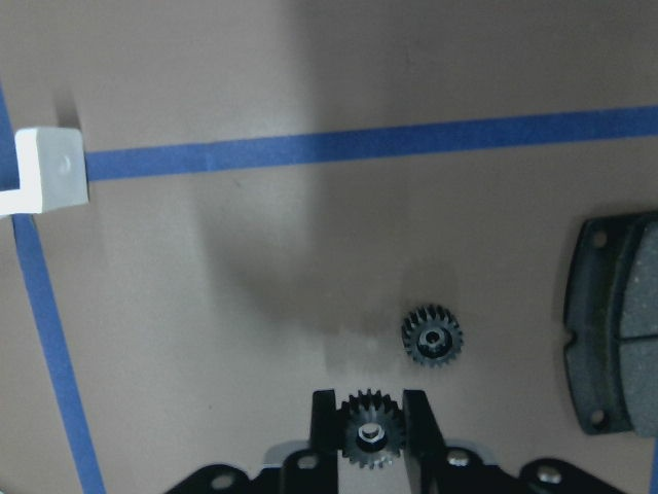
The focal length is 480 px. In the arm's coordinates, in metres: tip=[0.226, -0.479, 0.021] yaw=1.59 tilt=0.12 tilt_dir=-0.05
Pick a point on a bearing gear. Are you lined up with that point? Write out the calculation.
Bearing gear: pixel (433, 340)
Where the gripper would land: (368, 420)
Gap right in the picture: about 0.026 m
Gap up in the picture: about 0.017 m
Picture right, in the arm's axes = (cos(yaw), sin(yaw)) = (cos(1.59), sin(1.59)) = (-0.019, 1.000)
Picture up, in the arm's axes = (-sin(yaw), cos(yaw)) = (-1.000, -0.019)
Move = gap right * picture right + gap up * picture up = 0.026 * (-0.019, 1.000) + 0.017 * (-1.000, -0.019) = (-0.017, 0.026) m
Target = tip + move = (0.226, -0.479) + (-0.017, 0.026) = (0.209, -0.453) m
Length of the move = sqrt((-0.017)^2 + 0.026^2) = 0.031 m
Lined up (within 0.02 m)? 0.031 >= 0.02, so no
